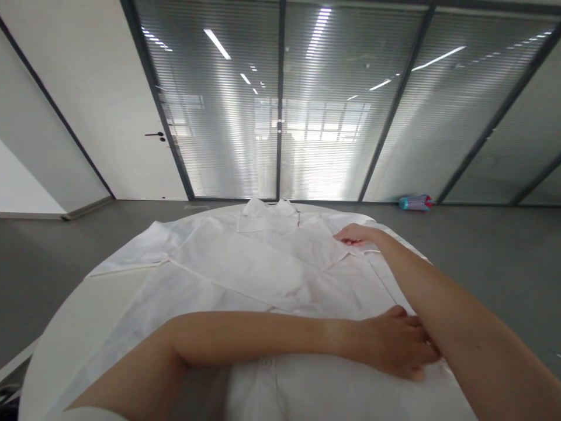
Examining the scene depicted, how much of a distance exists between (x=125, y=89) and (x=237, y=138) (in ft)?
6.583

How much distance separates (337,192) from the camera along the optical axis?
3.064 metres

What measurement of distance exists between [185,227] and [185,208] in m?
1.711

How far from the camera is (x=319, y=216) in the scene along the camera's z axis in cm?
64.6

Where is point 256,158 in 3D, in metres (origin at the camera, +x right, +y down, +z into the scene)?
(-0.561, -1.651, 4.479)

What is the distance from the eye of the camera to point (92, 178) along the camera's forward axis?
2300 millimetres

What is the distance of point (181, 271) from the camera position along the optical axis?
42.0 centimetres

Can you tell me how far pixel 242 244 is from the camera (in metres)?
0.504

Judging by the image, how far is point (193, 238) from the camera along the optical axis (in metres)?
0.524

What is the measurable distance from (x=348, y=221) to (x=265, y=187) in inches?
156.56

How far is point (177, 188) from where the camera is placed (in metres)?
2.351

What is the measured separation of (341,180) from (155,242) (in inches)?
116.63

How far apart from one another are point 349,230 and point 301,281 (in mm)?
208

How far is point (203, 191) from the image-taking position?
3.834m

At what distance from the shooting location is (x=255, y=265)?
16.89 inches

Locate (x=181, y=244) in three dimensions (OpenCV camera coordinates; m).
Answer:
(-0.259, 0.118, 0.496)

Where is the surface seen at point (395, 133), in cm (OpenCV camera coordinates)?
(120.9, -106.5, 189.4)

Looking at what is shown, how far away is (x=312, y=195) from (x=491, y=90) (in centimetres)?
247.7
